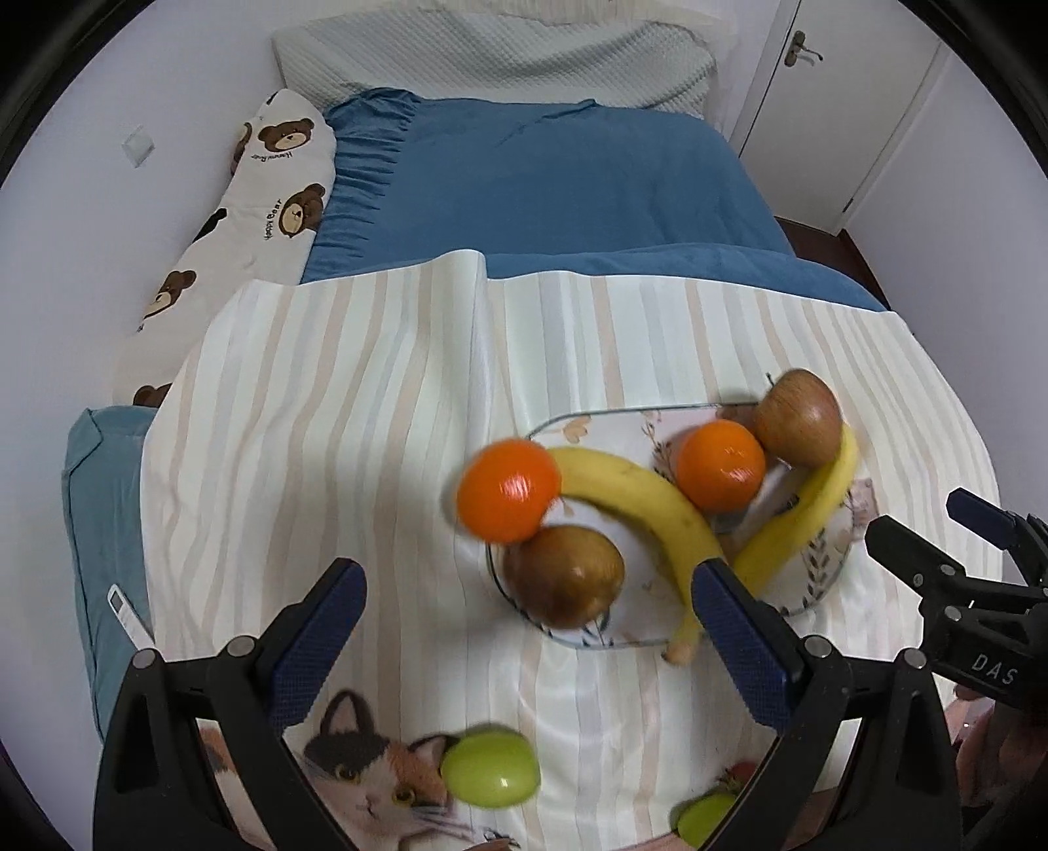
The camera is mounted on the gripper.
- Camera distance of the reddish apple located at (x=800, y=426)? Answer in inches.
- 7.9in
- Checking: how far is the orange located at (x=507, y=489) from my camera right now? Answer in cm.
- 20.3cm
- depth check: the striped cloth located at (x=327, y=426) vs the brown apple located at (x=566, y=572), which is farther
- The striped cloth
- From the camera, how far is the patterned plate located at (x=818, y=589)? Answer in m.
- 0.215m
